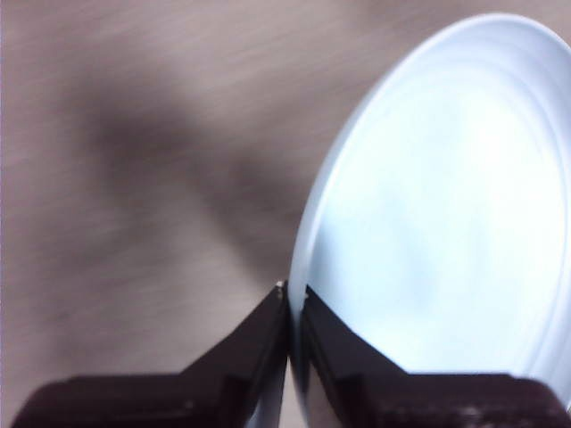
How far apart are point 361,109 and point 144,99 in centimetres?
21.8

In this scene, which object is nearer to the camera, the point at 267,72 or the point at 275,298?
the point at 275,298

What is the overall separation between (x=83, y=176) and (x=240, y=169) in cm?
10.5

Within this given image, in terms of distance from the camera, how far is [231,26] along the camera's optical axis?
32.7 centimetres

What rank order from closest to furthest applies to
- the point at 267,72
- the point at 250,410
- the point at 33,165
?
the point at 250,410
the point at 33,165
the point at 267,72

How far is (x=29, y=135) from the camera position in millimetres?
274

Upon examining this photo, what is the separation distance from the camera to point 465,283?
0.19 m

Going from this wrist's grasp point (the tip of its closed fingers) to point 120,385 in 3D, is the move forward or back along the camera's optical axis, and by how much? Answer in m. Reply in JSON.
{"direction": "back", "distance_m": 0.067}

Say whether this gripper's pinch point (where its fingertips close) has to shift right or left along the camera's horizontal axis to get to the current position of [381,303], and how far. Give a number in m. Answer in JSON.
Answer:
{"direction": "right", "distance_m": 0.035}

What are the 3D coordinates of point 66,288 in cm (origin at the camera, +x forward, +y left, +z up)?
(25.7, 14.2, -4.7)

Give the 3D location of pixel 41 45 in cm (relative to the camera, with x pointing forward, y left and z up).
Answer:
(29.0, 17.9, 12.2)

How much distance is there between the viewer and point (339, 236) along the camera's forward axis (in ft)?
0.49

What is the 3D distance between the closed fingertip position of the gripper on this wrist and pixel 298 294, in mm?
10

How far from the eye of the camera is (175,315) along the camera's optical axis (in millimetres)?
265

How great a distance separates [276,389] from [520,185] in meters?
0.16

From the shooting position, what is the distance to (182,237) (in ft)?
0.91

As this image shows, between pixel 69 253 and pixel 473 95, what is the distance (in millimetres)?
249

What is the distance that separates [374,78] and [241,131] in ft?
0.41

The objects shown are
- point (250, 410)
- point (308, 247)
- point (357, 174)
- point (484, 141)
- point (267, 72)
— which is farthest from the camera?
point (267, 72)

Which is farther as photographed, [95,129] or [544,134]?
[95,129]

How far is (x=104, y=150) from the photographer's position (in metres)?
0.28

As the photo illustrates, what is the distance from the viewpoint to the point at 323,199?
0.378 feet

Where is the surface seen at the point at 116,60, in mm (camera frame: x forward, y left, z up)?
(300, 129, 114)

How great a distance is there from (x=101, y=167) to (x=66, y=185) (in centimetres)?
2.5

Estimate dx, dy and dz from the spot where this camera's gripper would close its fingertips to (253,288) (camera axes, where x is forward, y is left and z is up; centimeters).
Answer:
(15.4, 2.7, -2.1)

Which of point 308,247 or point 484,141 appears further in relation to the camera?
point 484,141

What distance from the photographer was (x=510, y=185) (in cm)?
19.6
